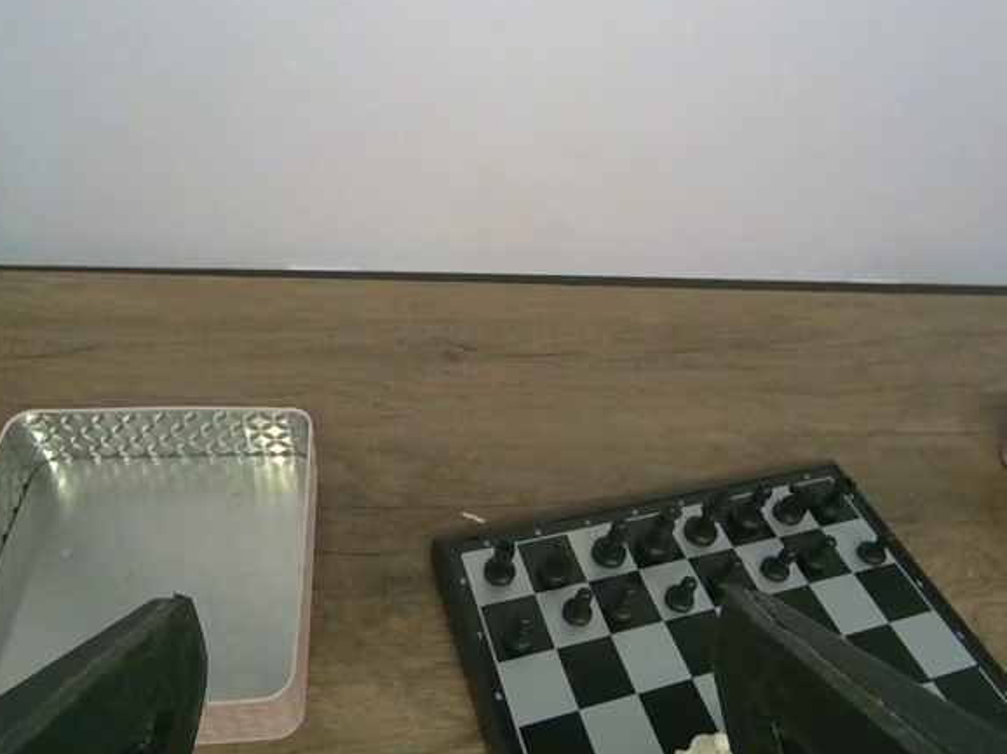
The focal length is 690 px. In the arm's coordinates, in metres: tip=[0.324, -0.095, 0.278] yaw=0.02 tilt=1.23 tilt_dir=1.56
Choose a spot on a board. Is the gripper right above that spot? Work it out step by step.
Board: pixel (586, 713)
Where the gripper would land: below the picture
Offset right in the picture ≈ 0.084 m
Offset up in the picture ≈ 0.082 m
Picture right, in the arm's axes = (cos(yaw), sin(yaw)) = (cos(0.02), sin(0.02)) = (1.000, 0.020)
Picture up, in the arm's axes = (-sin(yaw), cos(yaw)) = (-0.020, 1.000)
Move = offset right × picture right + offset up × picture up = 0.084 × (1.000, 0.020) + 0.082 × (-0.020, 1.000) = (0.082, 0.084) m
Target = tip + move = (0.324, -0.095) + (0.082, 0.084) = (0.406, -0.011) m
Distance to move = √(0.082² + 0.084²) = 0.117 m
Lined up (within 0.02 m)? 0.117 ≥ 0.02, so no
